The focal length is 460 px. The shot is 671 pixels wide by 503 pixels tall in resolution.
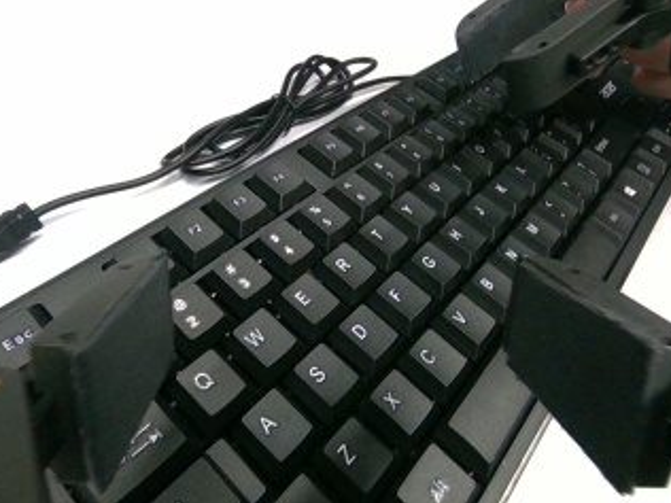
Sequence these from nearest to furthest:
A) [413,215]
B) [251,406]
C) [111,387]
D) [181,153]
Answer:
[111,387], [251,406], [413,215], [181,153]

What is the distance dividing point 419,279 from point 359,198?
0.119 ft

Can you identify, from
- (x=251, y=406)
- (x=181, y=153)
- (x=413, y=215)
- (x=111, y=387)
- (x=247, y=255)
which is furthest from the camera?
(x=181, y=153)

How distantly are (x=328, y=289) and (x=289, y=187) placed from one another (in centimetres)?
4.1

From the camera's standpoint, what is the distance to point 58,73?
20.9cm

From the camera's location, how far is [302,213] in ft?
0.517

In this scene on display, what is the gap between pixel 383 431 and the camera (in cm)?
12.1

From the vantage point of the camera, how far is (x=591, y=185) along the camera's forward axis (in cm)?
20.7

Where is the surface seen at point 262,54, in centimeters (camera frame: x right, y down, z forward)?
(-4.2, -11.2, 25.8)

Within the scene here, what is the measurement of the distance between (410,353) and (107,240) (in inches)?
4.36

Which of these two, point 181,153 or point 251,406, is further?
point 181,153

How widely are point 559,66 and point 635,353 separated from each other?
125 millimetres

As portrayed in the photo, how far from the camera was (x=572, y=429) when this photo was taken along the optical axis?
0.270 feet

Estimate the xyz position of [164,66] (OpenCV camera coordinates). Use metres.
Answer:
(-0.089, -0.096, 0.231)

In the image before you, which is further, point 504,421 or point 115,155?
point 115,155

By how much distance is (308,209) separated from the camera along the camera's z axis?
6.26 inches

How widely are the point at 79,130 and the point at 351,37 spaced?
0.574ft

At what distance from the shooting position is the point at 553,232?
18.3cm

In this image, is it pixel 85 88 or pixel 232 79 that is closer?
pixel 85 88

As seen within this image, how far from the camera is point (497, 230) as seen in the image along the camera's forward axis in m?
0.179

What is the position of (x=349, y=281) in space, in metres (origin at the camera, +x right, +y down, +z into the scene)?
(0.004, 0.009, 0.146)

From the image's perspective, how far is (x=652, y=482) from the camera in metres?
0.070

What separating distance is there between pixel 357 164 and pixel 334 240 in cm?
4.4
